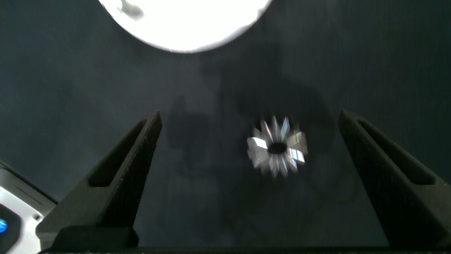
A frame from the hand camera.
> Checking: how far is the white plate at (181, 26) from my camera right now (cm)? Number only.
15.7
